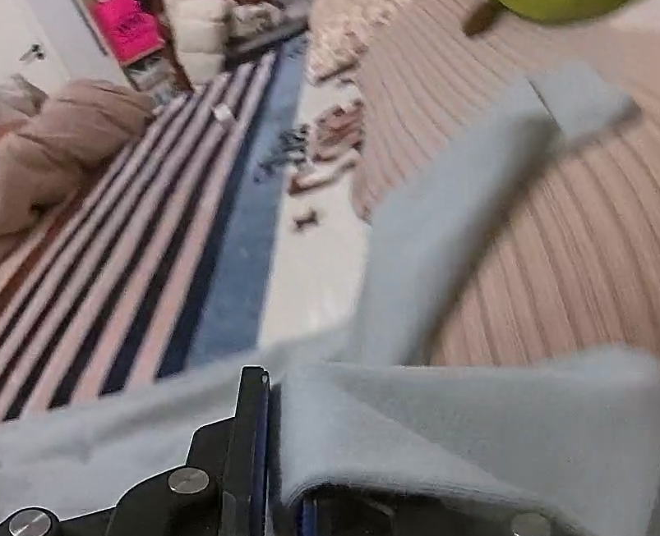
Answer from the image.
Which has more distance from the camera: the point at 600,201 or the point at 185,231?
The point at 185,231
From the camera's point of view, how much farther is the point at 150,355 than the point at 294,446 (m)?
0.346m
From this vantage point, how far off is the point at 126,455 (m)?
0.334m
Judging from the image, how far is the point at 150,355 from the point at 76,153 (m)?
0.760m
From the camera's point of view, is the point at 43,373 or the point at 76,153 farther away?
The point at 76,153
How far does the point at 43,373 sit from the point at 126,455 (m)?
0.219m
